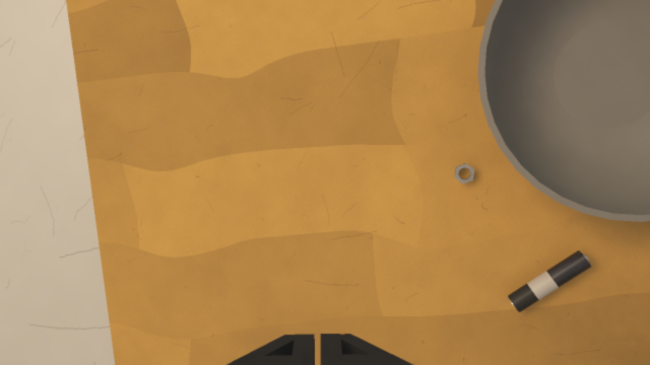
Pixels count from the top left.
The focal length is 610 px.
> What's the z-distance of the battery near (549, 281) from the camera? No need to be exact.
approx. 12 in
> Is the spot at pixel (439, 218) more than 7 in from where the picture was taken? Answer yes or no.
yes
> What's the camera depth reading for the nut near (466, 179)? No need to be exact.
approx. 13 in
> Check whether the distance from the camera to the bowl near (573, 99) is below 6.8 in. Answer yes or no.
no
